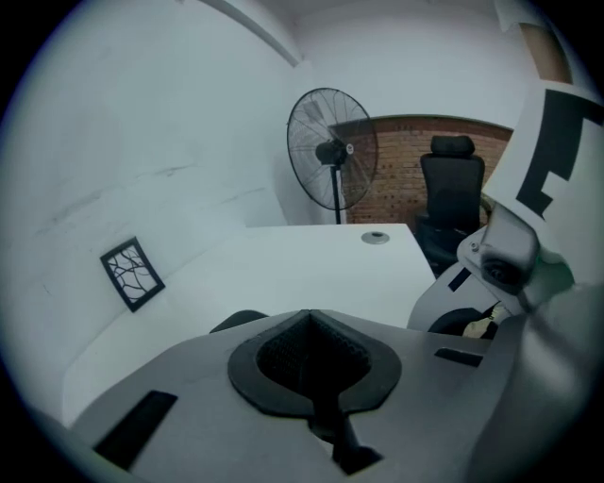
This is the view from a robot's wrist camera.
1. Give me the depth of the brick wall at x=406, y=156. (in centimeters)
about 119.3 cm
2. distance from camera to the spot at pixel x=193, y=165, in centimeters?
about 37.0 cm
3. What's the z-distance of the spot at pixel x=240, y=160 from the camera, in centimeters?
about 55.0 cm
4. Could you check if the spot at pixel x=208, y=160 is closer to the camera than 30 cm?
nope
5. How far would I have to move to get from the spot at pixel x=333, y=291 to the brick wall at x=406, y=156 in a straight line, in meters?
about 1.713 m
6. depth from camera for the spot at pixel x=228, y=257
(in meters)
about 0.360 m
